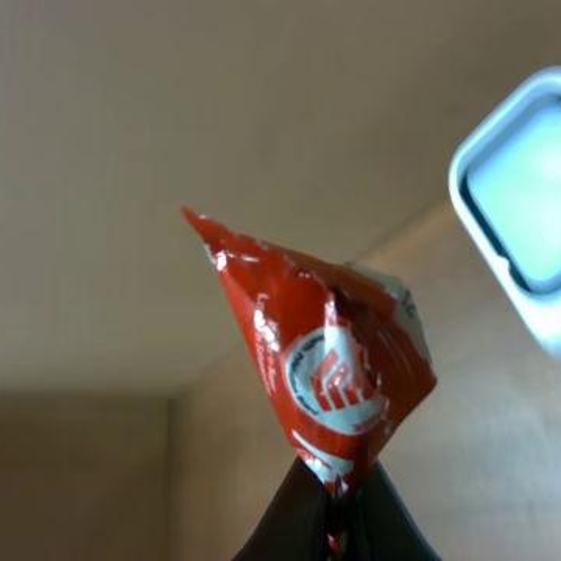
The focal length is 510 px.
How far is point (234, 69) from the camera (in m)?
0.264
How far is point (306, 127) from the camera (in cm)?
31.2
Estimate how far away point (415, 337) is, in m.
0.077
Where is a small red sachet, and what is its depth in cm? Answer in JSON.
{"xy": [328, 318], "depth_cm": 6.9}
